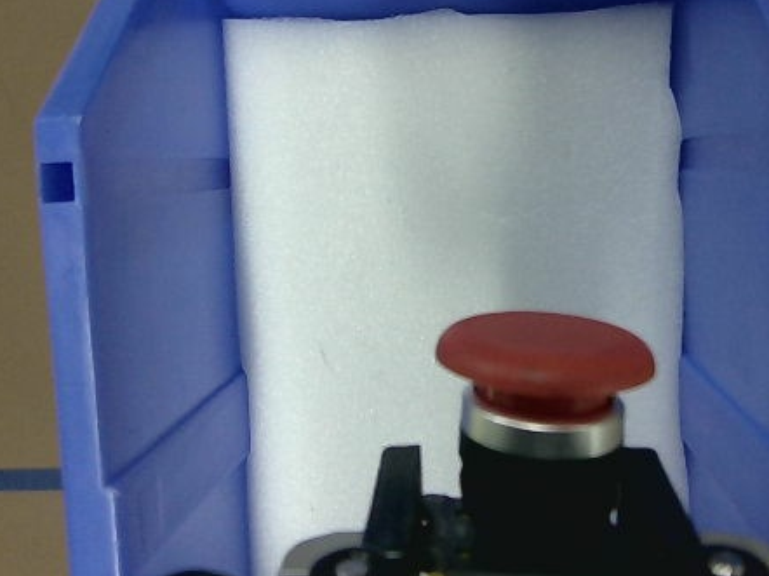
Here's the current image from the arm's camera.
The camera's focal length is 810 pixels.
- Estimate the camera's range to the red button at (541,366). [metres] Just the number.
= 0.126
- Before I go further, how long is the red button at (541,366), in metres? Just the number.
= 0.034
